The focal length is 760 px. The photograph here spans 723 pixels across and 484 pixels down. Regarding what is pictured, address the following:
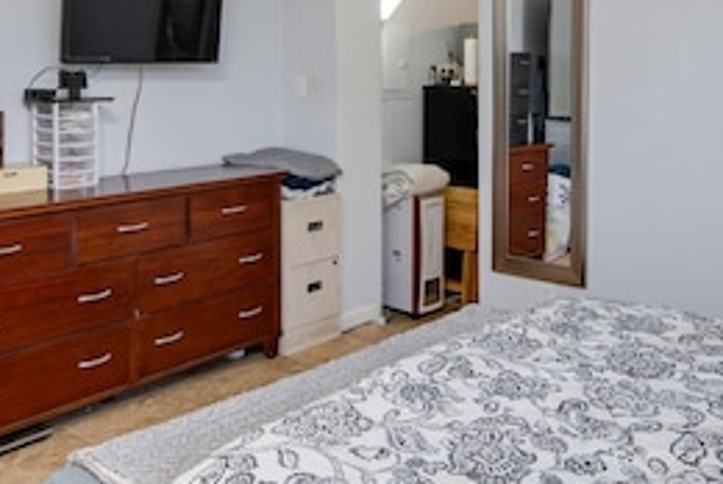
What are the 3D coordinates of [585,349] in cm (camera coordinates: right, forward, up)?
(54, 188, -24)

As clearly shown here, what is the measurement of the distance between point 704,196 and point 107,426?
2362 mm

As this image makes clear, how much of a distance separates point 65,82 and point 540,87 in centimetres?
194

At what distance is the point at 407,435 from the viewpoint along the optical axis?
1439mm

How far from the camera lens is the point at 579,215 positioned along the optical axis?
10.0 ft

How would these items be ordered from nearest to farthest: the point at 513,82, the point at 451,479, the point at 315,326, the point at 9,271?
the point at 451,479 < the point at 9,271 < the point at 513,82 < the point at 315,326

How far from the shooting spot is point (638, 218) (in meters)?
2.90

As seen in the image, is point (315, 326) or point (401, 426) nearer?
point (401, 426)

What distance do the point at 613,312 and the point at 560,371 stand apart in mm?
506

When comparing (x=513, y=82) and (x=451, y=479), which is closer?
(x=451, y=479)

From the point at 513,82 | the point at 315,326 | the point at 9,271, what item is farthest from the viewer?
the point at 315,326

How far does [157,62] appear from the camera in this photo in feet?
10.9

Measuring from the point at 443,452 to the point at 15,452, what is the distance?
2.02 m

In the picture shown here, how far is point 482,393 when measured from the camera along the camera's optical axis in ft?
5.32

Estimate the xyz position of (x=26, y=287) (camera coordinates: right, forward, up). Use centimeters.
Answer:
(-115, 273, -13)

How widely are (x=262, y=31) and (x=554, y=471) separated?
10.3ft

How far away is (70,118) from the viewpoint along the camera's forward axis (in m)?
2.98

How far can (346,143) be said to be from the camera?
387cm

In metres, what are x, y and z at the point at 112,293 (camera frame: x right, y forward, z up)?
(-0.94, 3.00, -0.16)

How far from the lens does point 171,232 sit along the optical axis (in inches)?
124

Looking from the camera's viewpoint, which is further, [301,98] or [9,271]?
[301,98]

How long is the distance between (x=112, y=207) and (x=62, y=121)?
409 mm

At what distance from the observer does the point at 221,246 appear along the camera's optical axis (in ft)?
11.0
